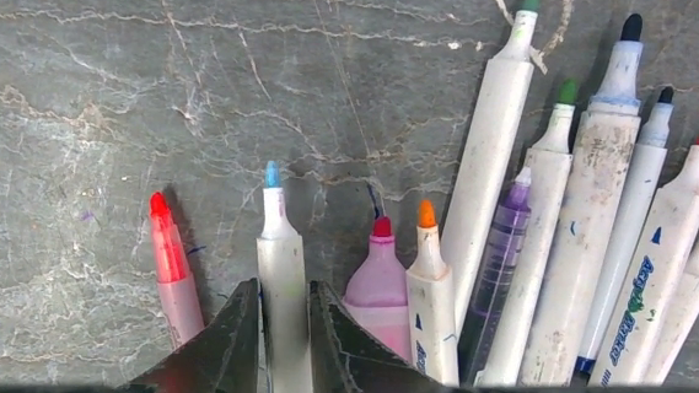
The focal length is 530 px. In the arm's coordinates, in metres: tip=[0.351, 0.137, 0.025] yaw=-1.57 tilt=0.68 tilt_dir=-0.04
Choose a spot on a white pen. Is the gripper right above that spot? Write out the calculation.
White pen: at (279, 243)
Going straight down, the gripper lands at: (285, 291)
Error right in the picture ≈ -0.002 m
Error up in the picture ≈ 0.015 m
Picture right, in the arm's axes = (cos(yaw), sin(yaw)) = (cos(-1.57), sin(-1.57)) = (0.001, -1.000)
Picture up, in the arm's axes = (-sin(yaw), cos(yaw)) = (1.000, 0.001)
Move = error right × picture right + error up × picture up = -0.002 × (0.001, -1.000) + 0.015 × (1.000, 0.001) = (0.015, 0.002) m
Target = tip + move = (0.351, 0.137) + (0.015, 0.002) = (0.366, 0.139) m
Length of the move = √(0.015² + 0.002²) = 0.015 m
Lined up (within 0.02 m)? 0.015 < 0.02, so yes
